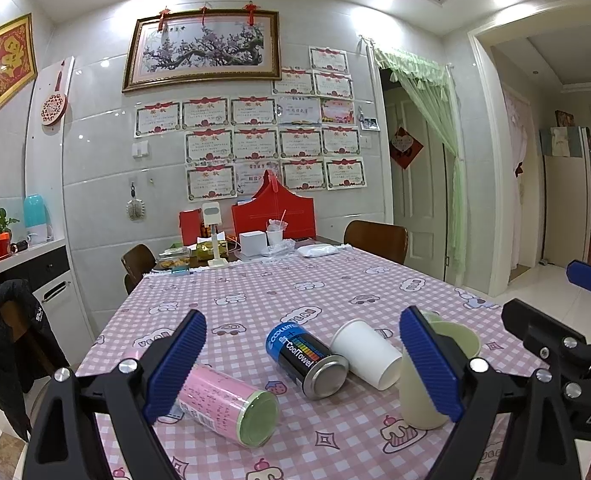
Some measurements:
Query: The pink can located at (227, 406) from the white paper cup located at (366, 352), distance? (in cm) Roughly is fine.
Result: 17 cm
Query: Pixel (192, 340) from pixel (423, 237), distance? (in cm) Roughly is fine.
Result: 261 cm
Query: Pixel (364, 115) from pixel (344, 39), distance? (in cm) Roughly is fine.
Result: 62 cm
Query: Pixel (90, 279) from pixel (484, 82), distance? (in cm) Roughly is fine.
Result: 326 cm
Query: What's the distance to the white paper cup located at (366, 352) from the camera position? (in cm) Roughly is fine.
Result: 29 cm
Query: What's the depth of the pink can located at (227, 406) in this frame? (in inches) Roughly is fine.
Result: 8 in
